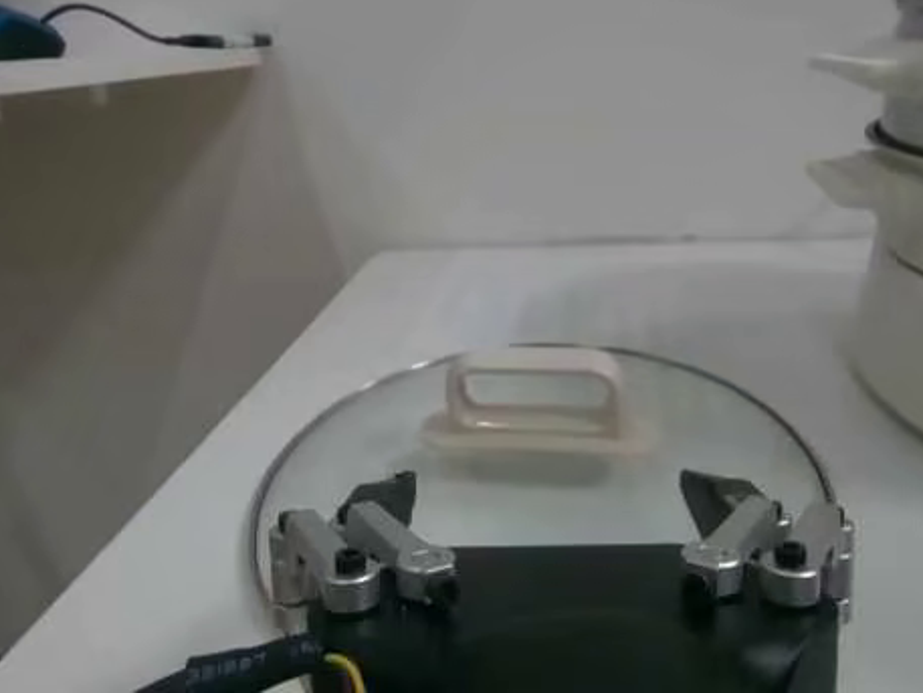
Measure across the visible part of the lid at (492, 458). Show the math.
True size ≈ 28.5 cm
Opposite edges: (258, 488), (783, 421)
Size in the image = √((783 - 258)² + (488 - 421)²) = 529 px
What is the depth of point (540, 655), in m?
0.135
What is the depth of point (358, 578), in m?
0.154
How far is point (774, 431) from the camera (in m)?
0.359
